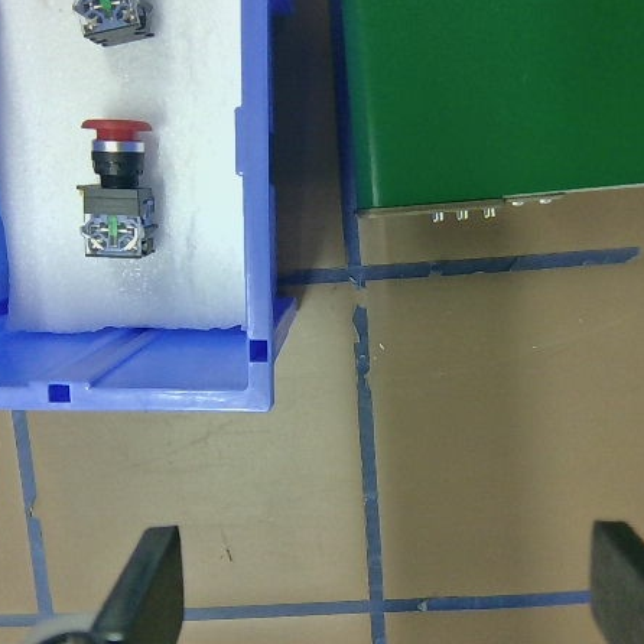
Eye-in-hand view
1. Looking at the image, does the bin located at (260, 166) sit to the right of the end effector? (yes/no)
no
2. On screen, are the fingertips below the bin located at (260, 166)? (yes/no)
yes
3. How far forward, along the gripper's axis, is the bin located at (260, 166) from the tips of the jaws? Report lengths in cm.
about 15.0 cm
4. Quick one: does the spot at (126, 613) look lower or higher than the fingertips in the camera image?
lower
